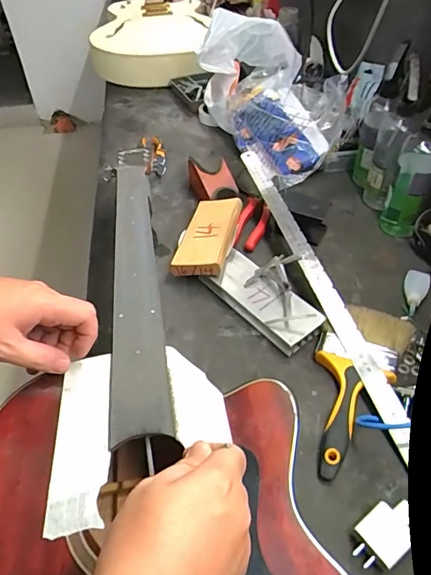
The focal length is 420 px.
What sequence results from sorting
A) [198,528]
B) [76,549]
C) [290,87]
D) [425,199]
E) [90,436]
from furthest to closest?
[290,87], [425,199], [90,436], [76,549], [198,528]

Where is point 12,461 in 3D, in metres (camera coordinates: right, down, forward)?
(-0.177, 0.152, 0.370)

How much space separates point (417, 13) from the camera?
707 mm

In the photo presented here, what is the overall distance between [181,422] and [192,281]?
12.11 inches

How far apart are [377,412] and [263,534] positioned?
238mm

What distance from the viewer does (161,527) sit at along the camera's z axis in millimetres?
241

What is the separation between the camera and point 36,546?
1.067 feet

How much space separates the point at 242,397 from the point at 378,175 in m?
0.52

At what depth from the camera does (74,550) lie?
323mm

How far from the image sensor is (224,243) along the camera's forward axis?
0.67 metres

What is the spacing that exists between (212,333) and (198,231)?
0.620 feet

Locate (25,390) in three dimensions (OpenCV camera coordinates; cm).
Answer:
(-18.6, 10.1, 41.6)

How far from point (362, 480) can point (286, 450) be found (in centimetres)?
14.7

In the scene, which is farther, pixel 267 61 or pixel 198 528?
pixel 267 61

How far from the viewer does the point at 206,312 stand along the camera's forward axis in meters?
0.62

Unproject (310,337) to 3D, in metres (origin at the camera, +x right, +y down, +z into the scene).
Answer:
(0.130, 0.068, 0.578)

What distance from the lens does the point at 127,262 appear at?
0.52 m

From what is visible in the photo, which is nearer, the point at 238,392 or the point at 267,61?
the point at 238,392

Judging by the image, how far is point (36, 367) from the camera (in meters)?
0.39

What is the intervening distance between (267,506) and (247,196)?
573 mm

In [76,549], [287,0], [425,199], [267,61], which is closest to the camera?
[76,549]

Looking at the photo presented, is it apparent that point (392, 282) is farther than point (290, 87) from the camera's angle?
No

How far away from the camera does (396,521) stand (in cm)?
41.3
